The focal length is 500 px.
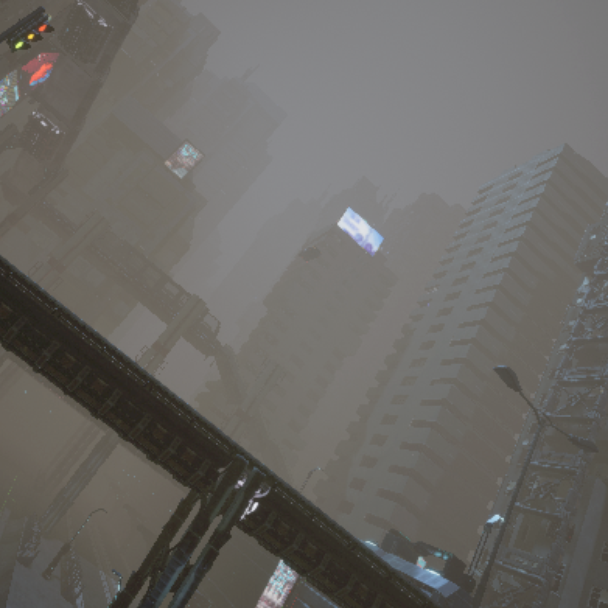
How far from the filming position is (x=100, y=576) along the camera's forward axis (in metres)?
47.5

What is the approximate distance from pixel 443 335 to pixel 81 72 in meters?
54.7

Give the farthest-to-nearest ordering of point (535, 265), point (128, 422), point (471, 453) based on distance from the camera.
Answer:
1. point (535, 265)
2. point (471, 453)
3. point (128, 422)

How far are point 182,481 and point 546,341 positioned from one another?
62960 millimetres

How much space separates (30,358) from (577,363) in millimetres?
47921

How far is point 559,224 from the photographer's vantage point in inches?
2977

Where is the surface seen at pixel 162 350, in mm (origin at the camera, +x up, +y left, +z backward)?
(-5714, 18227, -62268)

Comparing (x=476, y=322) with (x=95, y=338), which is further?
(x=476, y=322)

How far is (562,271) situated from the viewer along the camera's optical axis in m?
74.3

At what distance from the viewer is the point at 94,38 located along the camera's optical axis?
42270mm

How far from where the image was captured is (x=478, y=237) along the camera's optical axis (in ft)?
269

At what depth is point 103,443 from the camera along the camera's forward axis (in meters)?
48.3

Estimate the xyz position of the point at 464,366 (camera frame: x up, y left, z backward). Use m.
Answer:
(-7.09, -18.72, -62.81)

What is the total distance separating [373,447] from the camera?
214 ft

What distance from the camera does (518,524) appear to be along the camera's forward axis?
142ft

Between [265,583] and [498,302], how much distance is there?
149ft

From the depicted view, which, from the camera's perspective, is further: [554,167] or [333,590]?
[554,167]

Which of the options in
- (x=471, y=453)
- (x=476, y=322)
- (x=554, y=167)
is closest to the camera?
(x=471, y=453)

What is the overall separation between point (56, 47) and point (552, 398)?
56.1 meters

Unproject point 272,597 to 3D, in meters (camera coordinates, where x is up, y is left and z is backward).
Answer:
(-20.00, 2.41, -36.03)

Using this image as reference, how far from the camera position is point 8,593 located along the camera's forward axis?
2909 centimetres

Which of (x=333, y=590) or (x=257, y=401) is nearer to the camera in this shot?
(x=333, y=590)

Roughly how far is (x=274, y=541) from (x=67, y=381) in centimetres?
945
